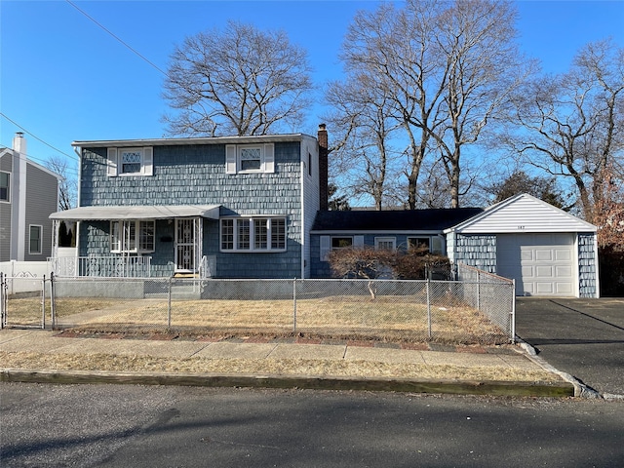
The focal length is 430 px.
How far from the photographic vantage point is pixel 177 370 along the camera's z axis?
6145mm

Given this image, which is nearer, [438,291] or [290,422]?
[290,422]

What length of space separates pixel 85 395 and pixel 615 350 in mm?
8403

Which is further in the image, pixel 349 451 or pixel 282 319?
pixel 282 319

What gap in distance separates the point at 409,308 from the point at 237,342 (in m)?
5.12

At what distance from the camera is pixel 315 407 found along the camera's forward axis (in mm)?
5055

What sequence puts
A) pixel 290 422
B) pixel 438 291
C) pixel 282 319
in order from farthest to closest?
pixel 438 291 > pixel 282 319 > pixel 290 422

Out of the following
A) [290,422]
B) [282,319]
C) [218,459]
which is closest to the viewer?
[218,459]

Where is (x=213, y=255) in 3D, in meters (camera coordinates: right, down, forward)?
(-3.69, 0.82, 16.06)

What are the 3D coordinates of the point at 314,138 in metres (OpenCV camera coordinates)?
(0.11, -4.12, 18.67)

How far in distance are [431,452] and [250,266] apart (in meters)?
12.7

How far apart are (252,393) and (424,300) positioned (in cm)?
796

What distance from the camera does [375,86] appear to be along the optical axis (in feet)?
100

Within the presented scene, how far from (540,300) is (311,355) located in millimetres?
10323

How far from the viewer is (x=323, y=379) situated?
18.8 feet

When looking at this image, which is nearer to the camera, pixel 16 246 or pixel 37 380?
pixel 37 380

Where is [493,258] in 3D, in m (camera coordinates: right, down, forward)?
(6.48, 0.89, 15.35)

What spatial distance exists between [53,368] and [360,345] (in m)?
4.83

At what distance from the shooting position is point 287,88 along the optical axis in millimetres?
34250

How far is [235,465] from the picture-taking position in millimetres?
3652

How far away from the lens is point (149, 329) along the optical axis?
8.90 metres

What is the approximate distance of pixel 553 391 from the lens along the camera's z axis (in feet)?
17.9

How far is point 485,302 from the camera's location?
1021 centimetres
